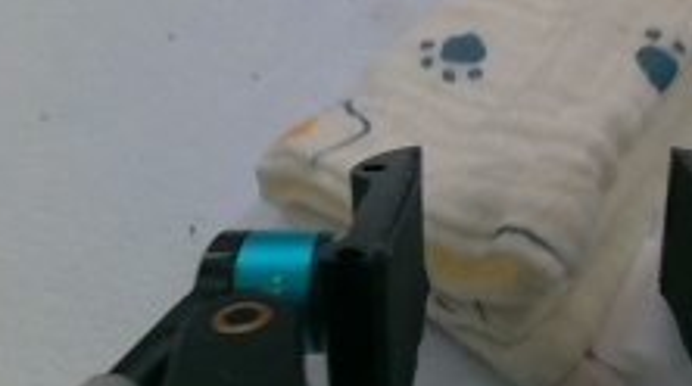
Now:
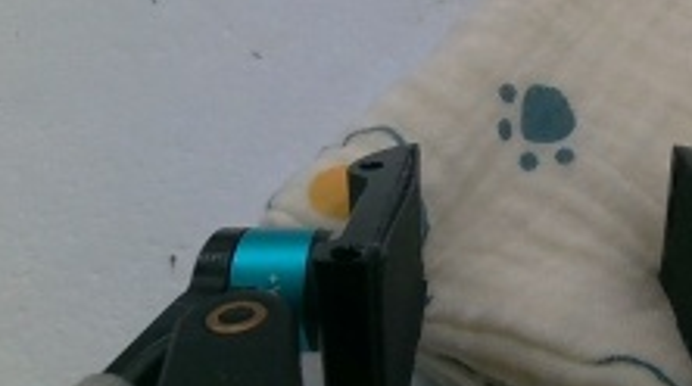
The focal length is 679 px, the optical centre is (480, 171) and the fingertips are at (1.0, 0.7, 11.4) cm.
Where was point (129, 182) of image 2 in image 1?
[156, 174]
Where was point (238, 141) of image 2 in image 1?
[242, 141]
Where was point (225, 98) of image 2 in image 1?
[232, 109]
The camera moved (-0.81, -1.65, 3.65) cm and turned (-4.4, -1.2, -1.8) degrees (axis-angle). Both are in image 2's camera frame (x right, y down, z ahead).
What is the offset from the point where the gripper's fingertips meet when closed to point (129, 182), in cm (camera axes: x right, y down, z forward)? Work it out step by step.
Match in image 1: (156, 174)
Lens distortion: small
With the camera's turn undone = (156, 174) rotated by (4.4, 1.2, 1.8) degrees = (173, 112)
Shift in y = 112 - 182 = -70 px
Pixels from centre = 112 - 171 = -59 px
Depth = (focal length * move down - pixels from centre * move ahead) / shift = (679 * (-1.65) - (-59) * 3.65) / (-70) = (-1120.35 - (-215.35)) / (-70) = -905 / (-70) = 12.9 cm
Right of the camera = (x - centre x) * depth / focal length = (129 - 480) * 12.9 / 679 = -6.7 cm
Down from the camera = (y - centre y) * depth / focal length = (182 - 171) * 12.9 / 679 = 0.2 cm
Offset = (right, down, depth) - fingertips = (-6.7, 0.2, 12.9) - (1.0, 0.7, 11.4) = (-7.7, -0.5, 1.5) cm
Is that point where the fingertips would close? no
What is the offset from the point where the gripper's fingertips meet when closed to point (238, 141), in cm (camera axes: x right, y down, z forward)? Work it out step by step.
Match in image 1: (242, 141)
Lens distortion: small
With the camera's turn undone = (242, 141) rotated by (4.4, 1.2, 1.8) degrees = (258, 82)
Shift in y = 82 - 141 = -59 px
Pixels from centre = 82 - 171 = -89 px
Depth = (focal length * move down - pixels from centre * move ahead) / shift = (679 * (-1.65) - (-89) * 3.65) / (-59) = (-1120.35 - (-324.85)) / (-59) = -795.5 / (-59) = 13.5 cm
Right of the camera = (x - centre x) * depth / focal length = (238 - 480) * 13.5 / 679 = -4.8 cm
Down from the camera = (y - centre y) * depth / focal length = (141 - 171) * 13.5 / 679 = -0.6 cm
Offset = (right, down, depth) - fingertips = (-4.8, -0.6, 13.5) - (1.0, 0.7, 11.4) = (-5.8, -1.3, 2.1) cm
Is that point where the fingertips would close? no
